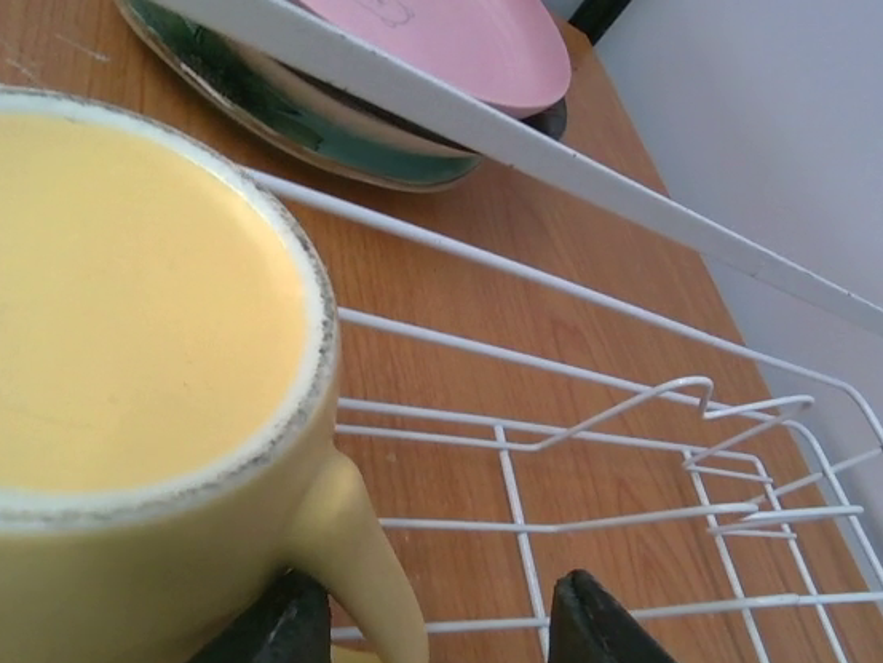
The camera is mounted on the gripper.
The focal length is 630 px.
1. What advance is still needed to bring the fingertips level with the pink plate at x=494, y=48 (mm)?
309
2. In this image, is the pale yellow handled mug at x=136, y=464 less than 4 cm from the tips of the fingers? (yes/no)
no
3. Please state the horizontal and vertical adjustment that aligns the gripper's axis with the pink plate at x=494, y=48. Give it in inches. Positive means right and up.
0.9, 3.0
